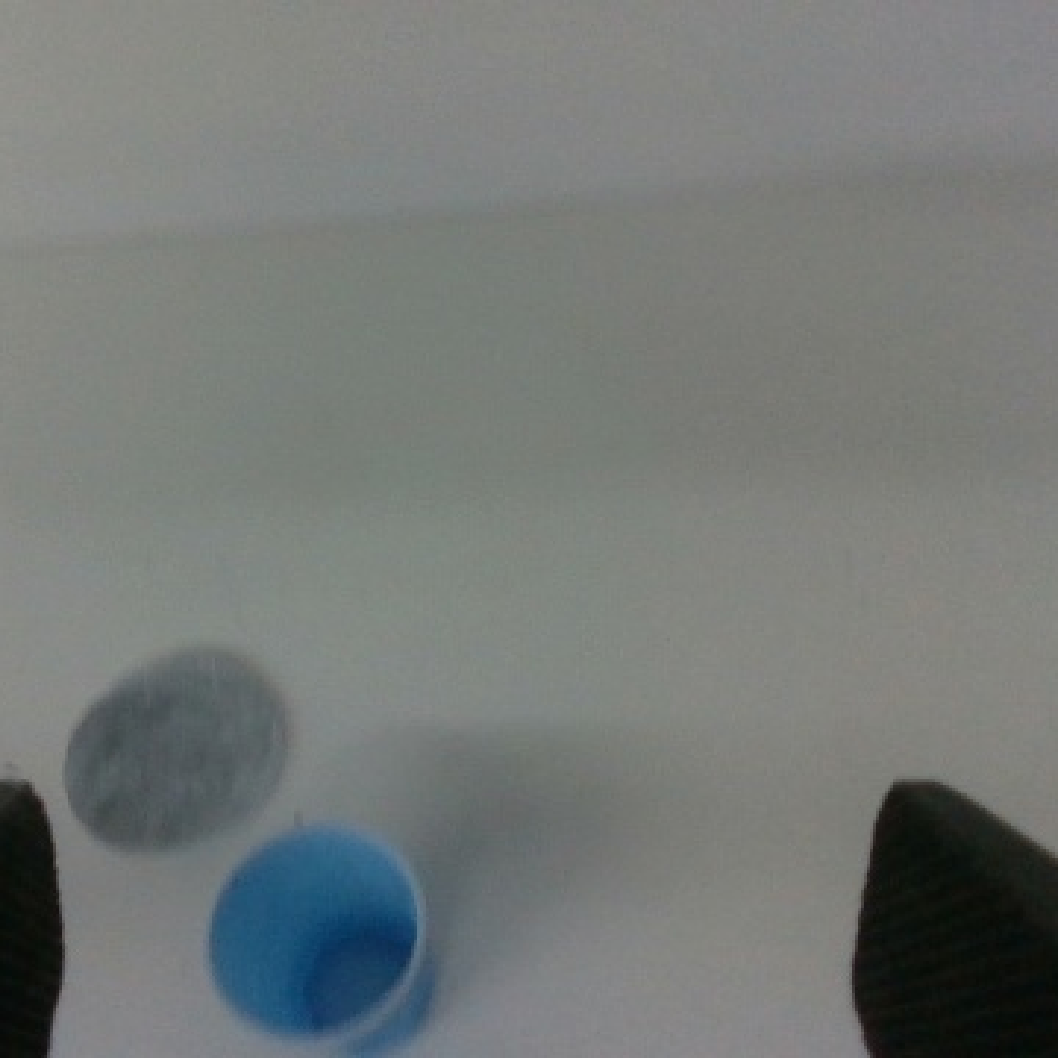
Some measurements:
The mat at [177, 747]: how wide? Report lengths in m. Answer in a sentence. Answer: The mat at [177, 747] measures 0.094 metres across.
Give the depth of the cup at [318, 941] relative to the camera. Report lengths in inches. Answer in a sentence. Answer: Measured from the camera, the cup at [318, 941] is 18.3 inches away.
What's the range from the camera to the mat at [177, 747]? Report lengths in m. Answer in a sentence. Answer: Measured from the camera, the mat at [177, 747] is 0.540 metres away.
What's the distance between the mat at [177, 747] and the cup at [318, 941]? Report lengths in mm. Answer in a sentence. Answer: As the crow flies, the mat at [177, 747] to the cup at [318, 941] is 111 millimetres.
